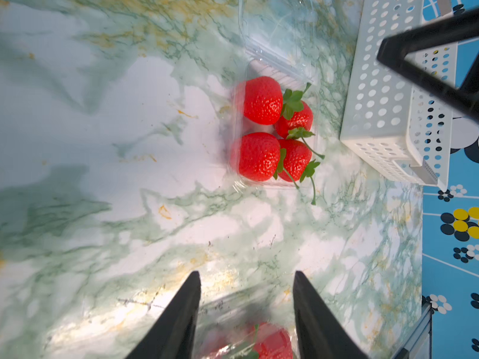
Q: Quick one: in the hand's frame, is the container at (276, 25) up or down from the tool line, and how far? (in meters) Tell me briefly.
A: The gripper should go 0.119 m up.
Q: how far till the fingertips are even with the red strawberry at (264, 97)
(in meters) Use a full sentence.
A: Depth-wise, along the approach, the red strawberry at (264, 97) lies in front of the fingers by 0.119 m.
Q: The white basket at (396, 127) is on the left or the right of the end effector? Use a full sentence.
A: With the gripper as reference, the white basket at (396, 127) sits to the right.
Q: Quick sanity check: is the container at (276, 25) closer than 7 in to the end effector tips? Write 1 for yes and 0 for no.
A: 0
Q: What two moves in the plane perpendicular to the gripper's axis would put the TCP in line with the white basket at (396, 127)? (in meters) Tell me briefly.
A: You'd move 0.176 m right and 0.023 m up.
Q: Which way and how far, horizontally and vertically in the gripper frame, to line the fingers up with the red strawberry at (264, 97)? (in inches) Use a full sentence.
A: It's 0.7 in right and 2.4 in up in the gripper's frame.
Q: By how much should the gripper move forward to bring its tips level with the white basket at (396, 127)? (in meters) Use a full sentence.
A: The approach depth from the fingertips to the white basket at (396, 127) is about 0.164 m.
